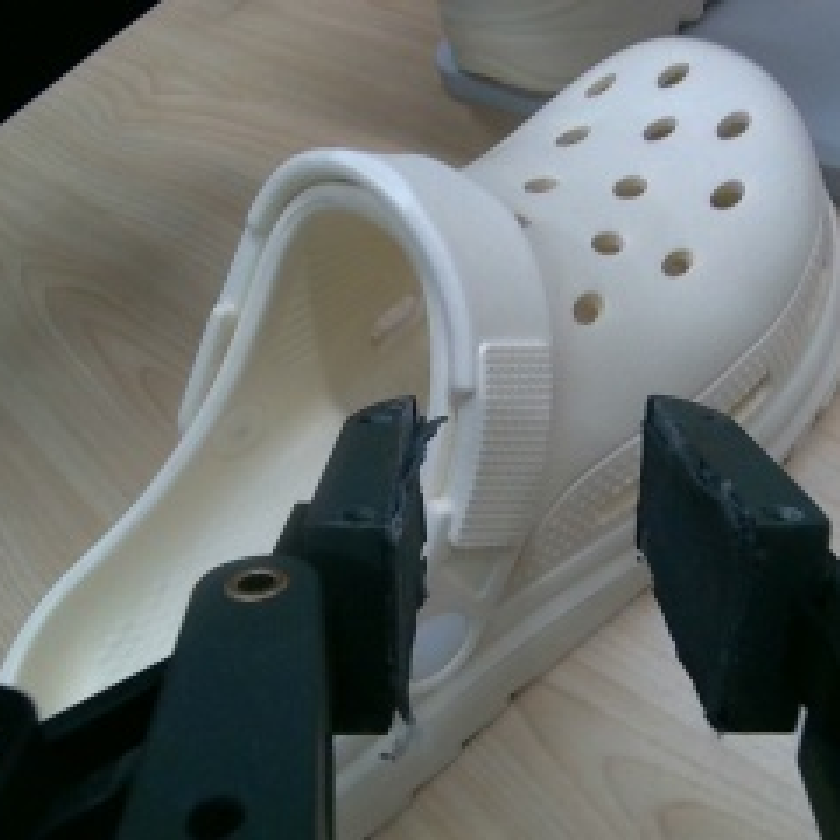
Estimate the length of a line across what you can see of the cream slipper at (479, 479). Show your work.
Actual span: about 12.0 cm
Opposite edges: (247, 229), (607, 616)
Span in the image = sqrt((607 - 247)^2 + (616 - 229)^2) = 529 px
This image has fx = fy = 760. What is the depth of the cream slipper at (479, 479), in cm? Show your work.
Depth = focal length * actual span / span in the image = 760 * 12.0 / 529 = 17.2 cm
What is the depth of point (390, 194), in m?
0.131
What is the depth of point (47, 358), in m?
0.311
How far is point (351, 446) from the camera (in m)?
0.091
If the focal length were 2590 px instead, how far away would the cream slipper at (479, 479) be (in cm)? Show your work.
Depth = focal length * actual span / span in the image = 2590 * 12.0 / 529 = 58.8 cm
